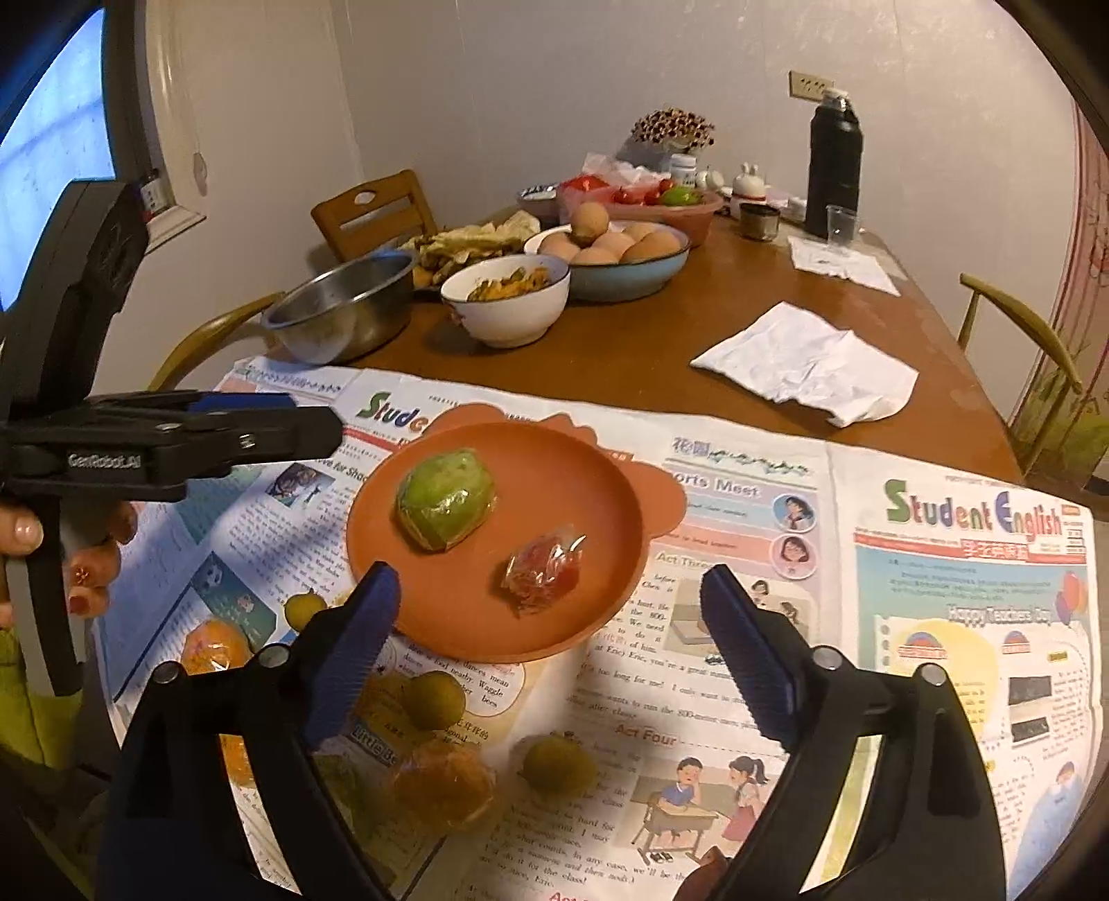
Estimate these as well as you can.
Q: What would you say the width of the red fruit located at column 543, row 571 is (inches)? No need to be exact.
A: about 1 in
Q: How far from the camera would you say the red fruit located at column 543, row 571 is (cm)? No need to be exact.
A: about 17 cm
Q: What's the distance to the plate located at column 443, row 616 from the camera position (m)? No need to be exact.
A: about 0.18 m
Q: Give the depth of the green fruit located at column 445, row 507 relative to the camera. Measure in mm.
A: about 194 mm
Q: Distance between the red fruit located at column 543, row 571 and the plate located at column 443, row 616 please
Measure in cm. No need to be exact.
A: about 6 cm
